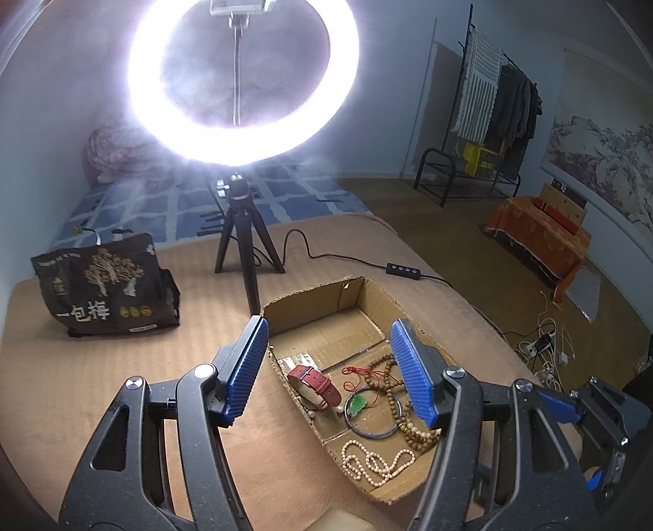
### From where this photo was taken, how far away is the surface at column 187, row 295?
Roughly 36 centimeters

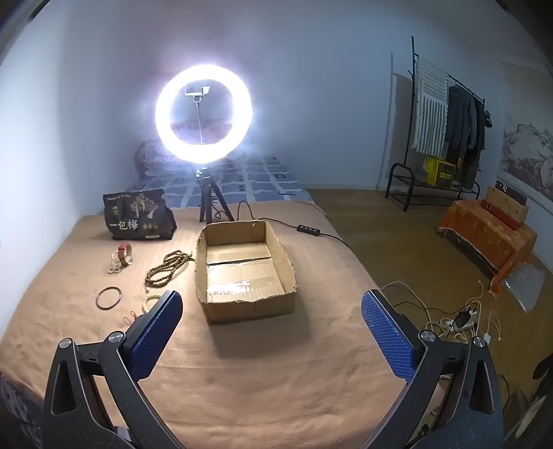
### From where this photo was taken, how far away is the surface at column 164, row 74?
Roughly 122 centimeters

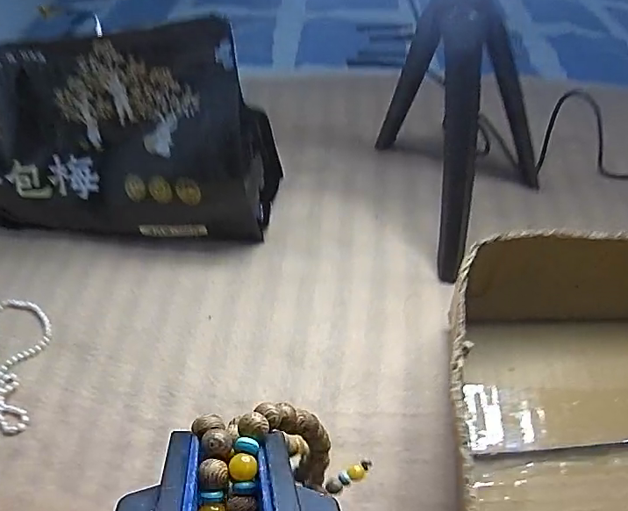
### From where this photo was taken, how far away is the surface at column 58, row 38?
Roughly 27 centimeters

